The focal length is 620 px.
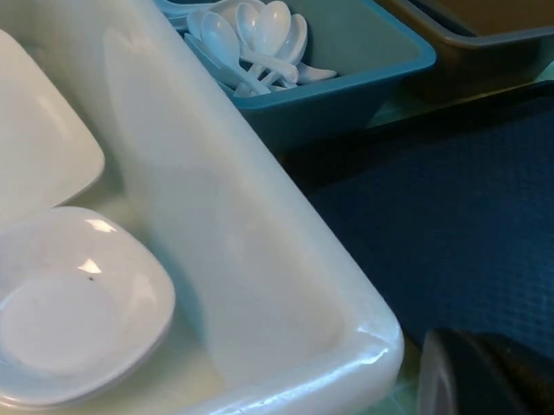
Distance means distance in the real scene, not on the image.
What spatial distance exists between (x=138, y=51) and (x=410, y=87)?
34.0cm

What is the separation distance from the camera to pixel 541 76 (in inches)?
28.45

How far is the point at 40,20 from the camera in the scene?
1.790 feet

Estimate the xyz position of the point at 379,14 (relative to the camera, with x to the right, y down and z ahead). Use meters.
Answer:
(0.091, -0.173, 0.562)

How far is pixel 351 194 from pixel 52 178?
0.779 ft

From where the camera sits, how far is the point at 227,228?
0.323 m

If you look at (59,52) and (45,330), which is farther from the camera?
(59,52)

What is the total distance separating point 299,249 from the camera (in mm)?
274

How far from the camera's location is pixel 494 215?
0.528m

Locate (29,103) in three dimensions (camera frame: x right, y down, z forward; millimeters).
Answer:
(-207, -87, 508)

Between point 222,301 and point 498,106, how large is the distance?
0.427 meters

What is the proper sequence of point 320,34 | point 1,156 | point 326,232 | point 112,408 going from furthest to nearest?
point 320,34 → point 1,156 → point 112,408 → point 326,232

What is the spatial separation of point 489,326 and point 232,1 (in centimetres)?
41.1

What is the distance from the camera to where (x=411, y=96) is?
2.093 feet

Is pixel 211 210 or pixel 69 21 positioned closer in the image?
pixel 211 210

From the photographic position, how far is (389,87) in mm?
518

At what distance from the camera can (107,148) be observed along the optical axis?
0.466 metres

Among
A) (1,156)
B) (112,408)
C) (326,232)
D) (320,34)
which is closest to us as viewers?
(326,232)

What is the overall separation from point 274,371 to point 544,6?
0.570 metres

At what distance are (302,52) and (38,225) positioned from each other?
0.342 m

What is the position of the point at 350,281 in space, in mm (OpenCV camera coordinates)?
(31, 32, 266)

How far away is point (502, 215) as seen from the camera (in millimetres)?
529

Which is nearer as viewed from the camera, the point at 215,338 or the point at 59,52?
the point at 215,338
